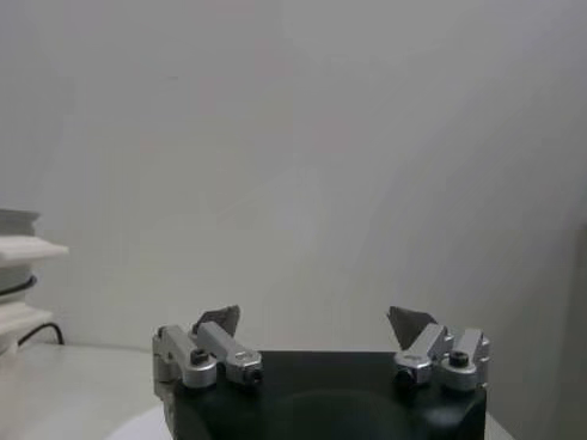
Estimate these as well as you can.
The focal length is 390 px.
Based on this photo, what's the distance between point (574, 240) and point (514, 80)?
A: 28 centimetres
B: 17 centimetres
A: 28 centimetres
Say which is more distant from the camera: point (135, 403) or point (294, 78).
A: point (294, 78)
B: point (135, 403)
A: point (294, 78)
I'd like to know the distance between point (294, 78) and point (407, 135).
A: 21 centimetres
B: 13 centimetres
A: 21 centimetres
